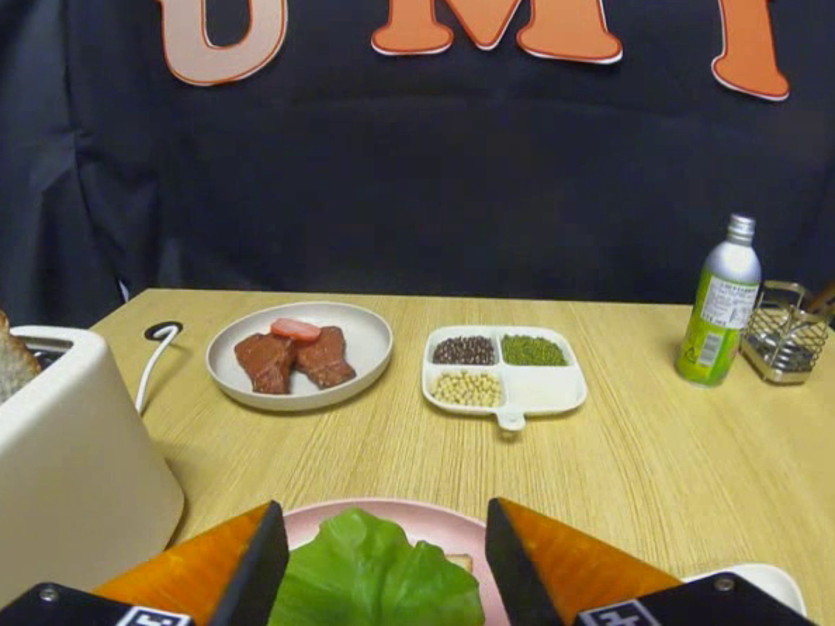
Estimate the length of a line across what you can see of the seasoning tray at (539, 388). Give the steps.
Physical size ≈ 17.0 cm
Opposite edges: (422, 378), (584, 378)
Size in the image = 584 - 422 = 162 px
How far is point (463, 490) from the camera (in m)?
0.333
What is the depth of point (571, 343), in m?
0.540
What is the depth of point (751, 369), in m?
0.437
